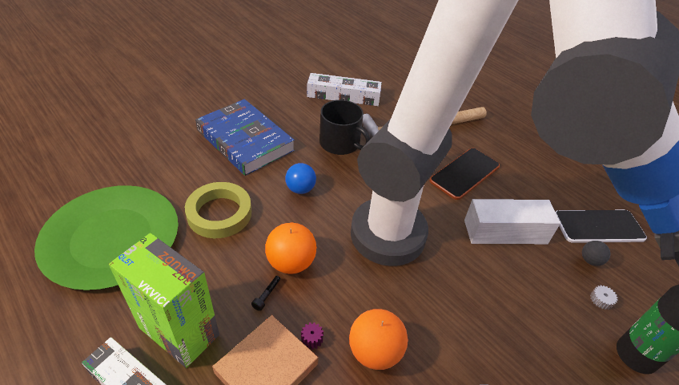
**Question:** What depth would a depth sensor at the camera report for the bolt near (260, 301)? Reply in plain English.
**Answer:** The distance between the lens and the bolt near (260, 301) is 71.0 cm.

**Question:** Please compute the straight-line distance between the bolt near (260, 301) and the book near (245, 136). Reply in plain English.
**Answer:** Measured point to point, the bolt near (260, 301) and the book near (245, 136) are 37.4 cm apart.

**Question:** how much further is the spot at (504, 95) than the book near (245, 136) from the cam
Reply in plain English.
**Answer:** Relative to the book near (245, 136), the spot at (504, 95) is further back by 21.5 cm.

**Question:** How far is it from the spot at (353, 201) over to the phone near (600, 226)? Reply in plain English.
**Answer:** The spot at (353, 201) and the phone near (600, 226) sit about 45.3 cm from each other.

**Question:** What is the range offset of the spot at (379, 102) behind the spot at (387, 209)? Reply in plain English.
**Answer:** The spot at (379, 102) is more remote from the camera than the spot at (387, 209) by 38.1 cm.

